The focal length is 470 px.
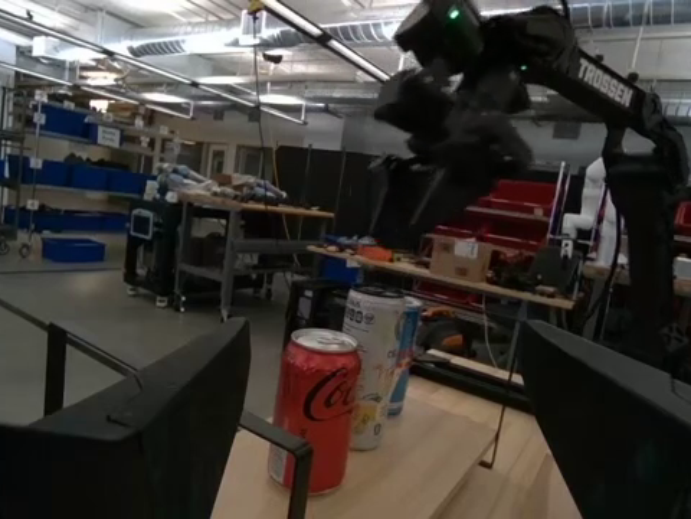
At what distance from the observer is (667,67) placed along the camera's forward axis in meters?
3.62

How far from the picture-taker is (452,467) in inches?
17.46

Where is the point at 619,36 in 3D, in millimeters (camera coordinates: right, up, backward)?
(2067, 1676, -3457)

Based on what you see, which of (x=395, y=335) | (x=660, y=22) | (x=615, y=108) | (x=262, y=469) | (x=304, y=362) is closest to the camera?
(x=304, y=362)

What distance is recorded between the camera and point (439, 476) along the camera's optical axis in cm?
42.5

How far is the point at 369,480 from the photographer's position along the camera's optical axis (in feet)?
1.32

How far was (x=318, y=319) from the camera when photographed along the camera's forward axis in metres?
3.37

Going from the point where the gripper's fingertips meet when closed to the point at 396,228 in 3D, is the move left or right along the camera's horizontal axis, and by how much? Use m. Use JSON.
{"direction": "right", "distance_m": 0.035}

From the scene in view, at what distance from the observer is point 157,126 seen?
502.1 centimetres

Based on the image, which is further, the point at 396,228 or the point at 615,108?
the point at 615,108

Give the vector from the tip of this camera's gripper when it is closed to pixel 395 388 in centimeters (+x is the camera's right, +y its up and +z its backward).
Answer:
(4.4, -12.6, -41.8)

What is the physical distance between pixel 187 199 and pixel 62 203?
1.84 m

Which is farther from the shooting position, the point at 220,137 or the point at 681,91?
the point at 220,137

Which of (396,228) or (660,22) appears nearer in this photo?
(396,228)

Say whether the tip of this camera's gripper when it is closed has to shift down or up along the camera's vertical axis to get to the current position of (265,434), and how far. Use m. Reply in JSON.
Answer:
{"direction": "down", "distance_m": 0.057}

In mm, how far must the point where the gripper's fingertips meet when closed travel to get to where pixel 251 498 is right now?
308

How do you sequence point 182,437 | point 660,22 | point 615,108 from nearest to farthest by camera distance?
point 182,437 → point 615,108 → point 660,22

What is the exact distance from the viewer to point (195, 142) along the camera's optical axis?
512.6cm

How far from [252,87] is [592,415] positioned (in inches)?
212.52

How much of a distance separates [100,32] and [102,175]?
4.912ft

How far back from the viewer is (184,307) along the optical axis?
3877 millimetres

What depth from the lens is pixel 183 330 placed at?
11.008ft

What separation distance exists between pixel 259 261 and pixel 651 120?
12.391 feet

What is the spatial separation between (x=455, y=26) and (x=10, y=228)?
5.20 meters

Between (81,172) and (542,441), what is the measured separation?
16.055ft

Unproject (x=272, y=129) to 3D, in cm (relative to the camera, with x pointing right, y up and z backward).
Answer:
(-78.9, 141.6, -510.0)

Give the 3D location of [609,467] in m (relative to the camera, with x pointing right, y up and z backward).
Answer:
(0.045, -0.035, -0.077)
